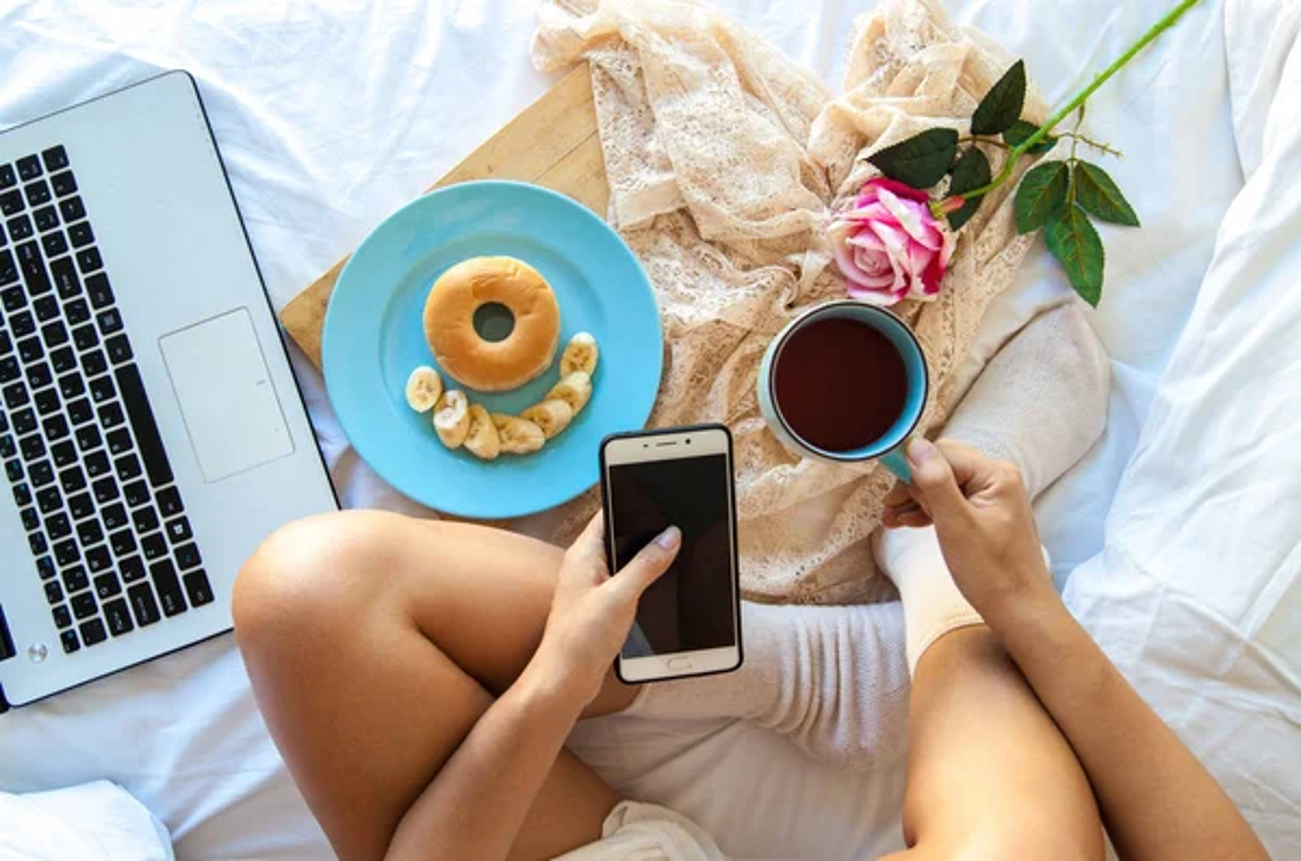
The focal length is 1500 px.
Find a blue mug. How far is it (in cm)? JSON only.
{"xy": [911, 402], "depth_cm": 86.9}
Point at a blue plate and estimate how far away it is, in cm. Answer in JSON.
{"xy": [400, 343], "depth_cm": 104.4}
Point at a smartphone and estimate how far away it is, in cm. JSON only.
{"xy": [703, 558], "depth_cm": 92.4}
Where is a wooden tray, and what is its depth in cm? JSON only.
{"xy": [506, 155], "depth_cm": 106.7}
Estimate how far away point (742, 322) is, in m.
1.039
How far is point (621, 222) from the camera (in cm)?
105.9
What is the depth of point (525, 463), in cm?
102.9
